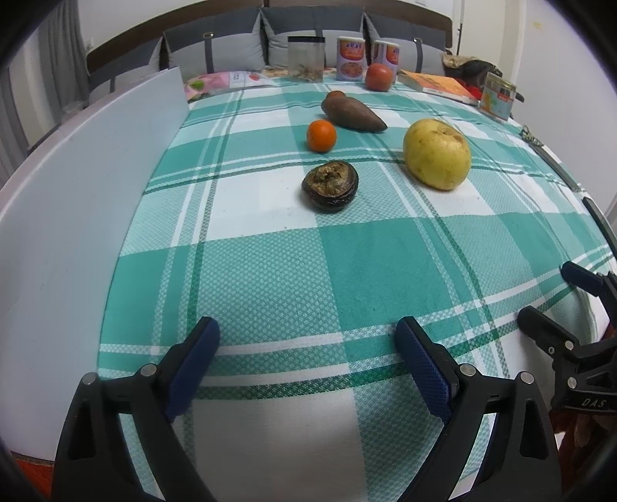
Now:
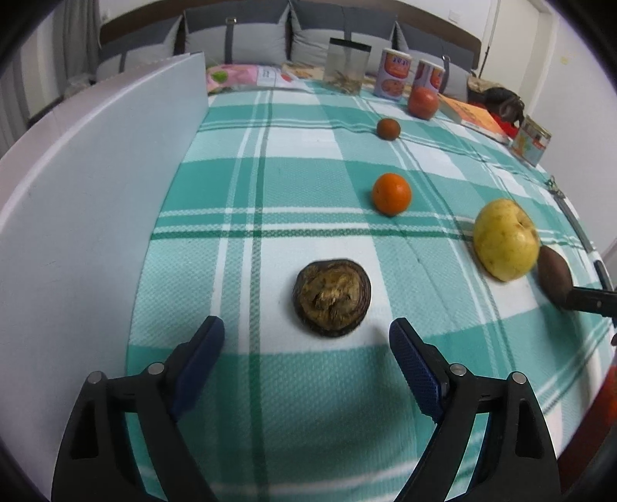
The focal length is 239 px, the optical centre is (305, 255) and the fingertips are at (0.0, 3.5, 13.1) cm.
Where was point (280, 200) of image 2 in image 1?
[236, 156]
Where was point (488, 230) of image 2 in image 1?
[409, 144]
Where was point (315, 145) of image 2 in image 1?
[271, 120]
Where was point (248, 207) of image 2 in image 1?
[212, 164]
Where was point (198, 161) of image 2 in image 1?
[179, 145]
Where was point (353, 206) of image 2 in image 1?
[292, 151]
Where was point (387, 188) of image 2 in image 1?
[313, 130]
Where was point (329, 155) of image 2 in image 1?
[280, 124]
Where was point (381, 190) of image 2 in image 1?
[310, 133]
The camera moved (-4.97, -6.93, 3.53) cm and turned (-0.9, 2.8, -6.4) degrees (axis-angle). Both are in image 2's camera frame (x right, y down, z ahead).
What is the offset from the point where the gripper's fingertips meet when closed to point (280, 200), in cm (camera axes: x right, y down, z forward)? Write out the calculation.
Match in image 1: (236, 156)
Lens distortion: too large to triangulate
Depth by eye ≈ 17.8 cm
Right of the camera = (x - centre x) × depth / focal length = (280 - 305) × 17.8 / 239 = -1.9 cm
Down from the camera = (y - centre y) × depth / focal length = (200 - 255) × 17.8 / 239 = -4.1 cm
Offset = (right, down, depth) - fingertips = (-1.9, -4.1, 17.8) - (0.0, 3.5, 13.1) = (-1.9, -7.6, 4.7) cm
Between the fingers? no
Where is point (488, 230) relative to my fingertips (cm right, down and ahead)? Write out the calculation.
Match in image 1: (409, 144)
Lens distortion: too large to triangulate
Depth by eye ≈ 14.3 cm
Right of the camera ≈ 14.1 cm
Down from the camera ≈ -1.9 cm
Offset = (right, down, depth) - fingertips = (14.1, -1.9, 14.3) - (0.0, 3.5, 13.1) = (14.1, -5.4, 1.2) cm
Between the fingers? no
